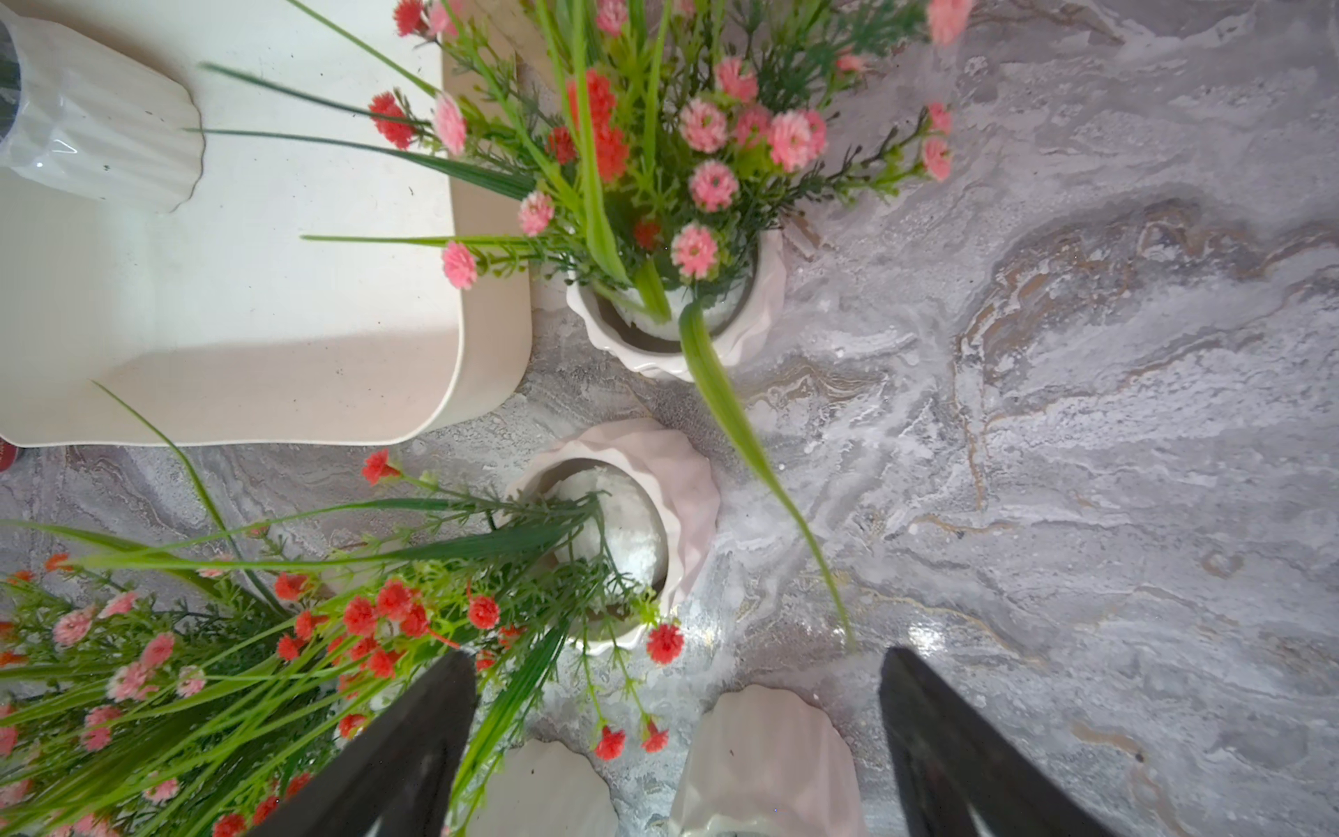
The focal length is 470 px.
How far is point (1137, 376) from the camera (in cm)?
21.1
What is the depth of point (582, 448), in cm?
19.2
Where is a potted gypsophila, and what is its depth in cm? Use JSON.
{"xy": [657, 181], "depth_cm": 11.0}
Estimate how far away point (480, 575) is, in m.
0.154
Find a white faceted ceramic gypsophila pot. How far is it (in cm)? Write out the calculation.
Pixel: (639, 460)
Opposite edges: (564, 440), (707, 552)
Size in pixels = √((707 - 564)² + (552 - 440)²) = 182 px
Actual size ≈ 7.9 cm
Distance from the camera = focal length × actual size / size in pixels = 470 × 7.9 / 182 = 20.4 cm
